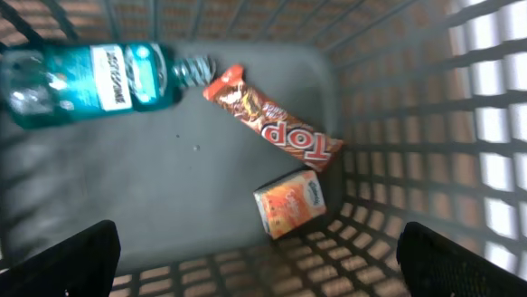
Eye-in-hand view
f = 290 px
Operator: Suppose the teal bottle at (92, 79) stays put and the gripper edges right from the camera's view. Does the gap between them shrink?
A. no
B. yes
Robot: A
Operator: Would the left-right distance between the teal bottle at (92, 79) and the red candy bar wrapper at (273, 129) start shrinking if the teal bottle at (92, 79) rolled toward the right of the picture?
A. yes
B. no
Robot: A
